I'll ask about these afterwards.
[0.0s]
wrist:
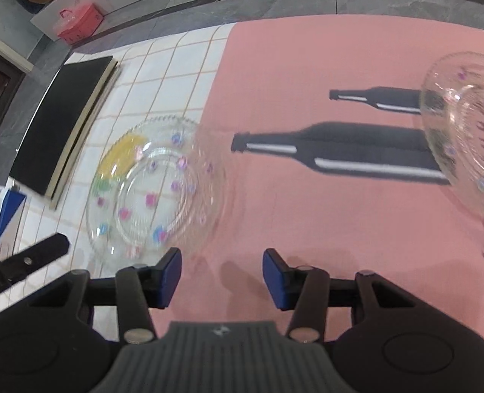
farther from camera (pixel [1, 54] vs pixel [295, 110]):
Pixel [1, 54].
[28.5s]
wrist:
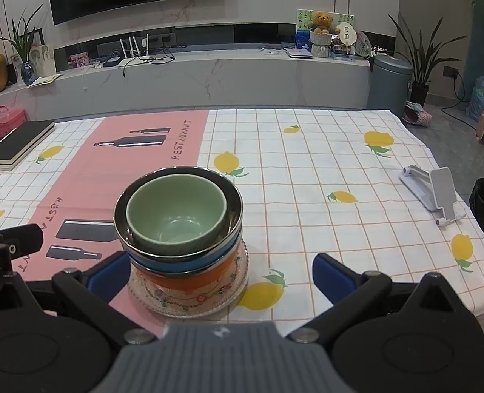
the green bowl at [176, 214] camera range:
0.30 m.
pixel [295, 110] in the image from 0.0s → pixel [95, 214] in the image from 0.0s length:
0.22 m.
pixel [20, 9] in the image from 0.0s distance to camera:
1.30 m.
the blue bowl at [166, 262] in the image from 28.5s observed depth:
0.23 m.
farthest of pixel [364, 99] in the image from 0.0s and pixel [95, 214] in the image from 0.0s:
Pixel [95, 214] in the image from 0.0s.
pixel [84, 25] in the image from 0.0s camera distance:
1.25 m.
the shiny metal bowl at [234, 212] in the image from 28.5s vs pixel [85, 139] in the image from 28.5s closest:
The shiny metal bowl at [234, 212] in the image from 28.5s.
